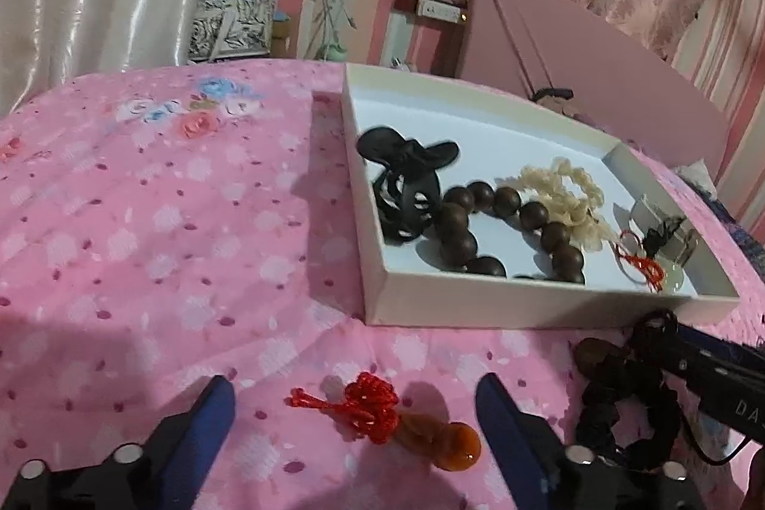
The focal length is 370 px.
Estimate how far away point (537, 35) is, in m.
0.943
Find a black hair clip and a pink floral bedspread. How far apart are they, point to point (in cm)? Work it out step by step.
Black hair clip: at (408, 185), depth ≈ 16.0 cm
Pink floral bedspread: at (149, 233), depth ≈ 15.7 cm
Gap in the image plane ≈ 12.4 cm
Depth gap = 16.0 − 15.7 = 0.3 cm
Straight-line distance = √(gap in the image plane² + depth gap²) = √(12.4² + 0.3²) = 12.4 cm
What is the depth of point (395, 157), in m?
0.159
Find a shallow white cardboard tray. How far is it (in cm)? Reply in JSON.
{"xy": [501, 133], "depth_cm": 30.9}
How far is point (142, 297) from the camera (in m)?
0.135
